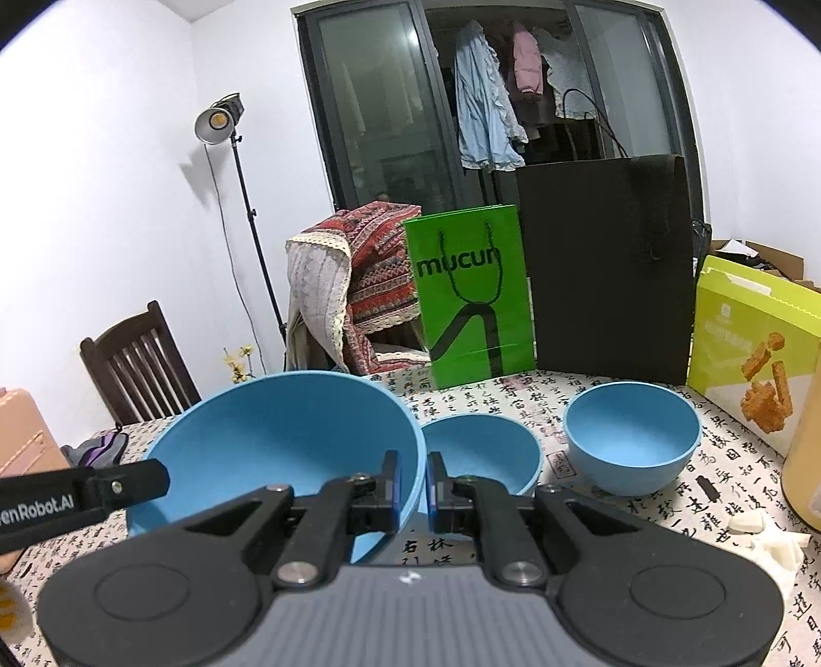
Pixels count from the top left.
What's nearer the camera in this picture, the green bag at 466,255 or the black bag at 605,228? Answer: The black bag.
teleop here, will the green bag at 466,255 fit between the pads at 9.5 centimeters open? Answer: No.
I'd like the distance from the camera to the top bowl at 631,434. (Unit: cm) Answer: 39.6 centimeters.
